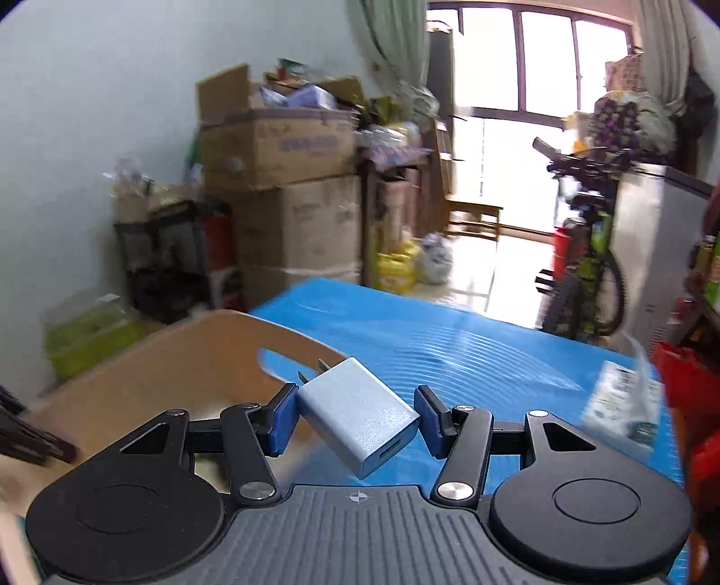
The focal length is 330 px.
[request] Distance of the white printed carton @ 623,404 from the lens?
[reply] about 26.8 cm
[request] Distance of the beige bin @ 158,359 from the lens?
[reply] about 28.7 cm
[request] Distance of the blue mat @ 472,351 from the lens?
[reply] about 47.0 cm
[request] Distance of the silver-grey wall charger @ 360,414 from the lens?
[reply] about 11.5 cm
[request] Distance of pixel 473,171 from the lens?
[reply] about 275.1 cm
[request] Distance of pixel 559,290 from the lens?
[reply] about 59.8 cm
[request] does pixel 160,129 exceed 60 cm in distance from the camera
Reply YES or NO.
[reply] YES
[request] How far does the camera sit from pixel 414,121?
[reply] about 158.3 cm
